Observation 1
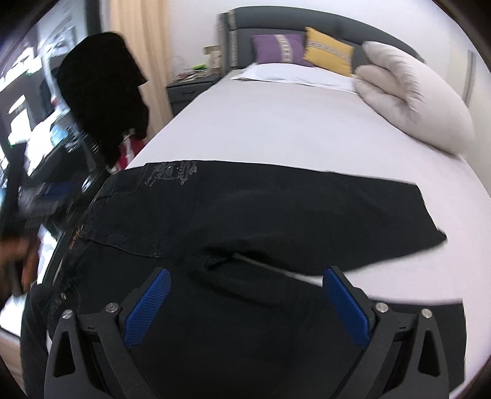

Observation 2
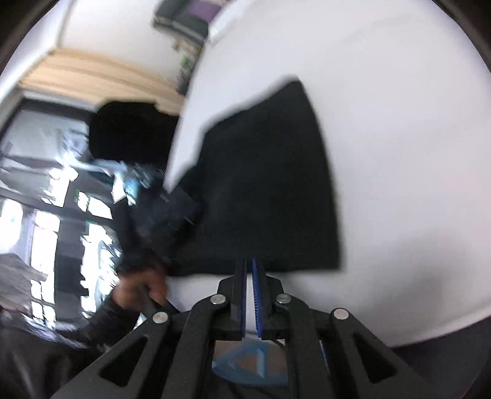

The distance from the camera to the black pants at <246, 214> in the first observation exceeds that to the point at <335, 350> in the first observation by 0.125 metres.
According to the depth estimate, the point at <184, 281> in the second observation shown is 0.335 metres from the camera.
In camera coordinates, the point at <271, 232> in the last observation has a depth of 0.202 metres.
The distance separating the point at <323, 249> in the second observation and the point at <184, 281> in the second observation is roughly 0.272 metres.
